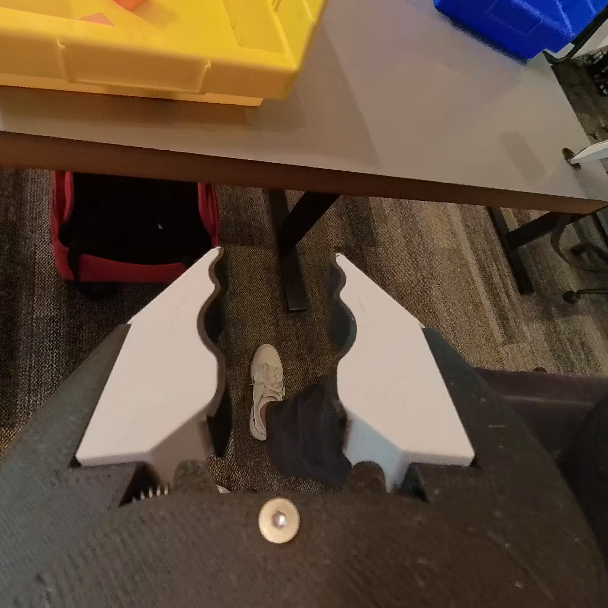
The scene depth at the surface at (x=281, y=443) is 0.893 m.
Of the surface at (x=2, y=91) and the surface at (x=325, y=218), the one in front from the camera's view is the surface at (x=2, y=91).
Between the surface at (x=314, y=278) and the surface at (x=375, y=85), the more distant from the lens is the surface at (x=314, y=278).
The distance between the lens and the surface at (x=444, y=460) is 0.065 m.
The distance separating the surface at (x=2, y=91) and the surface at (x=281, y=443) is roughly 0.864 m.
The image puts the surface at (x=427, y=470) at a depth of 0.064 m.
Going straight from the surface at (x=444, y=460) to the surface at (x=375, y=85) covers 0.388 m.
